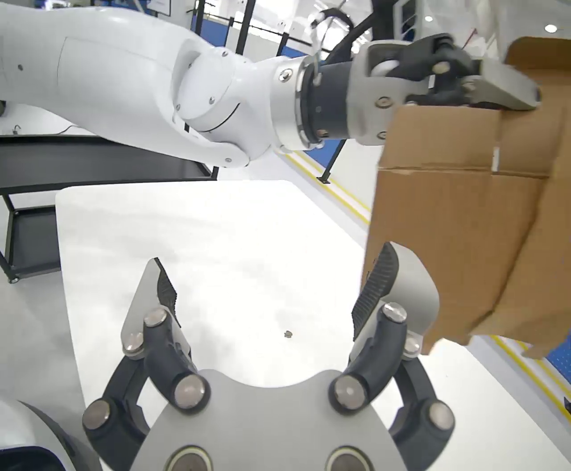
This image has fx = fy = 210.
**Question:** the spot at (x=161, y=307) or the spot at (x=138, y=152) nearer to camera
**Answer:** the spot at (x=161, y=307)

**Question:** how far behind the spot at (x=147, y=117), depth-wise, is the spot at (x=181, y=221), in centimetres?
**Answer:** approximately 23.8 centimetres

**Question:** So how far away from us is the spot at (x=297, y=291) in this picture, in centimetres?
**Answer:** approximately 39.5 centimetres

